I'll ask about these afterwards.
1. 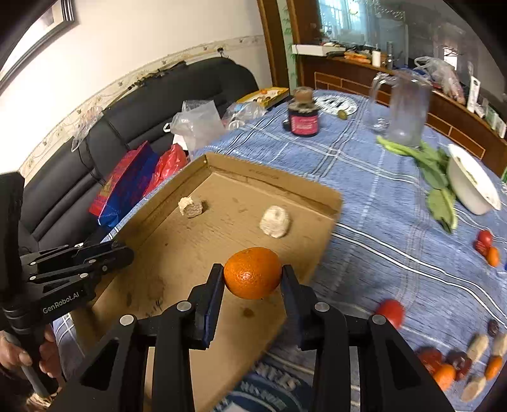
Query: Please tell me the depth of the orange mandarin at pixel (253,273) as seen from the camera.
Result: From where the picture was taken, the orange mandarin at pixel (253,273) is about 10.1 cm away.
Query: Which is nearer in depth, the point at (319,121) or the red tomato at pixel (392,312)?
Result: Measured from the camera, the closer of the point at (319,121) and the red tomato at pixel (392,312) is the red tomato at pixel (392,312).
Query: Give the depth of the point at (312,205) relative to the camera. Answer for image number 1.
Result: The distance from the camera to the point at (312,205) comes out to 21.3 cm.
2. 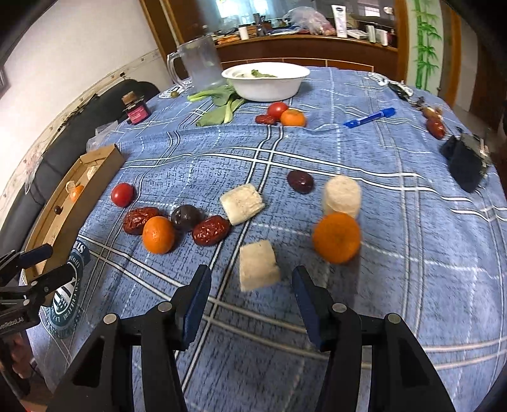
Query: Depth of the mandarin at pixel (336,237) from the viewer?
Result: Measured from the camera, the mandarin at pixel (336,237) is 11.5 cm away.
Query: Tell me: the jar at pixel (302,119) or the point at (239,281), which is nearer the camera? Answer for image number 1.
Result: For the jar at pixel (302,119) versus the point at (239,281), closer to the camera is the point at (239,281).
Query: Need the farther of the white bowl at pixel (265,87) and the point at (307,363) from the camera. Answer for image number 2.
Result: Between the white bowl at pixel (265,87) and the point at (307,363), the more distant from the lens is the white bowl at pixel (265,87).
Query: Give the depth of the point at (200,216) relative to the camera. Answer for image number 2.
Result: The point at (200,216) is at a depth of 16.7 cm.
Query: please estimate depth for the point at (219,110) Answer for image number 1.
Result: The point at (219,110) lies at roughly 95.6 cm from the camera.
